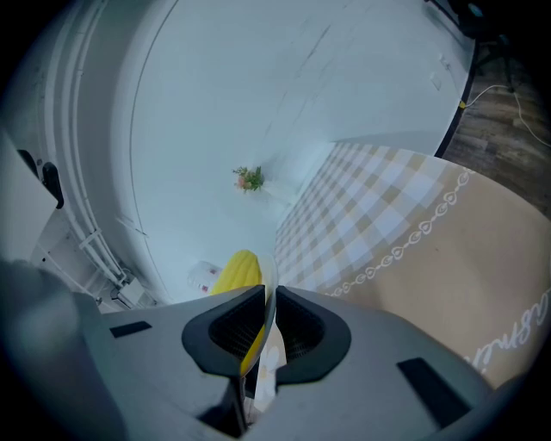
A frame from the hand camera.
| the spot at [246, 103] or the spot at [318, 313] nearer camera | The spot at [318, 313] |
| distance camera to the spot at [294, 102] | 52.6 centimeters |
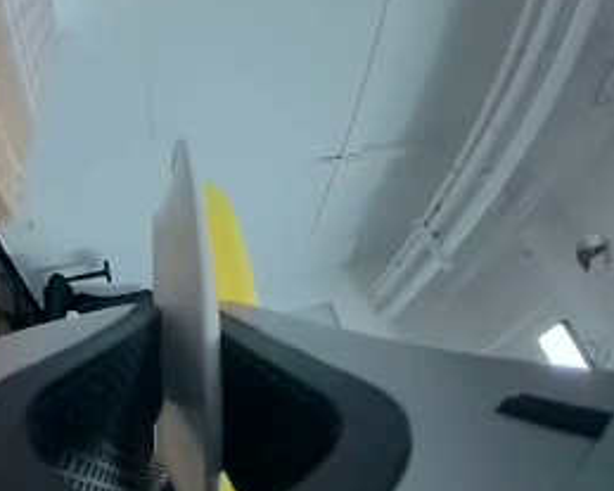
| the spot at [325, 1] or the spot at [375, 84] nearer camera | The spot at [325, 1] |
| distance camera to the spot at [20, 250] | 159.6 centimeters |
